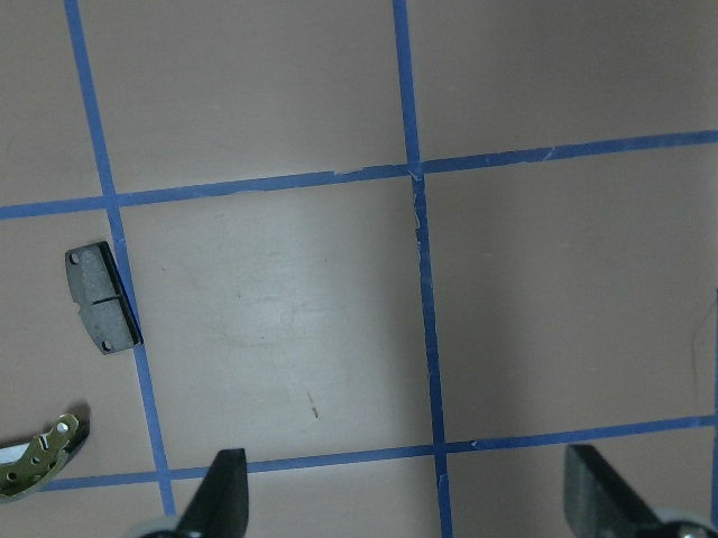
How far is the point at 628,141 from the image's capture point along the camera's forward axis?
399mm

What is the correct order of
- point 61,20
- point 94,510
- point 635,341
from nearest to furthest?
1. point 61,20
2. point 635,341
3. point 94,510

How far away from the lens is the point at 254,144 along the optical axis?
399 millimetres

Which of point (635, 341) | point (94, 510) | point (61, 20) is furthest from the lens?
point (94, 510)

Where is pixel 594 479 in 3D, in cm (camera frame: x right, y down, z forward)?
(5.6, 5.1, 12.6)

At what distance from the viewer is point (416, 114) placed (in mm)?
395

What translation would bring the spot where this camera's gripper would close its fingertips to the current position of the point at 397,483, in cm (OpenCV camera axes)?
(1.9, 12.9, 29.4)

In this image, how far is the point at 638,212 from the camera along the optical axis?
40.9cm

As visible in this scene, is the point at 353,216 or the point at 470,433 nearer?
the point at 353,216

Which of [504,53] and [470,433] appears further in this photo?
[470,433]

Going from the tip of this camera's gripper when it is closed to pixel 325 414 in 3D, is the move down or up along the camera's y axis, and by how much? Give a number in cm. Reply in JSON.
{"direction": "down", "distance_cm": 6.4}

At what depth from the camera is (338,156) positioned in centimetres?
40.1

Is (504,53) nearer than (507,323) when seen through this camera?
Yes

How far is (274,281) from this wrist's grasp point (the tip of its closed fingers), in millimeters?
277

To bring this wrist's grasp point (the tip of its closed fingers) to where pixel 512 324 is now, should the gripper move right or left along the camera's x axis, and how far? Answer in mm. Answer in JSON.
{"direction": "right", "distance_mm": 111}

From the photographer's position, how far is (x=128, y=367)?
0.433 metres

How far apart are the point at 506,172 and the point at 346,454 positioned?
10.66 inches

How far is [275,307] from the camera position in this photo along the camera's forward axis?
42.4cm

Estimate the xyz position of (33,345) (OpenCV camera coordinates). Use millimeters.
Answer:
(-272, 62, 429)

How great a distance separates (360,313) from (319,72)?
190 mm

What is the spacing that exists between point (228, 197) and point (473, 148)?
19.4cm

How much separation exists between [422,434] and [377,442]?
3.9 centimetres

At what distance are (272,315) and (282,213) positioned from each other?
84 millimetres

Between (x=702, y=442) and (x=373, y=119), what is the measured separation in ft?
1.286

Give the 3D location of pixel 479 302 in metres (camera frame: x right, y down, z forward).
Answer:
(0.096, 0.025, 0.423)

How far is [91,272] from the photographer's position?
408 mm

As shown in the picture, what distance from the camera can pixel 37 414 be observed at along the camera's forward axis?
0.441 m
